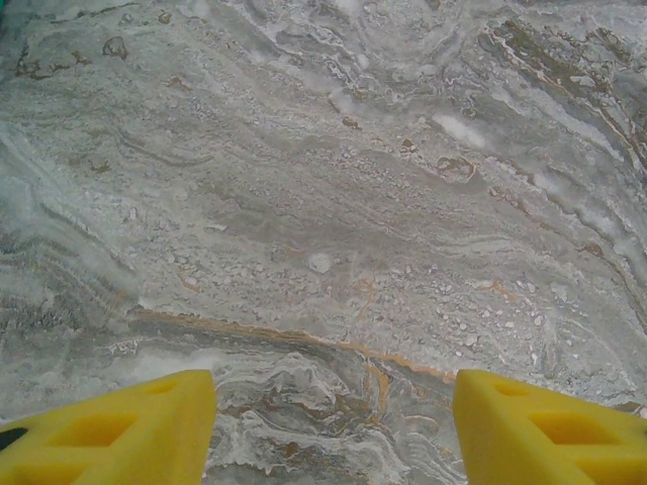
**Question:** Estimate how far from the lens the surface at (221, 58) is. In mm, please. Digits only.
**Answer:** 226

**Question:** Tell me how far into the scene the surface at (123, 140) sits, measured from the camera. In mm, please. Digits only.
**Answer:** 204

**Question:** Find the distance between the surface at (207, 269) and the surface at (221, 58). In mm, please. Digits only.
**Answer:** 124

**Question:** Looking at this photo, what's the depth of the surface at (583, 40) in mm? Digits only.
**Answer:** 260

**Question:** what depth is the surface at (424, 150) at
In mm, please. Digits only.
**Answer:** 221

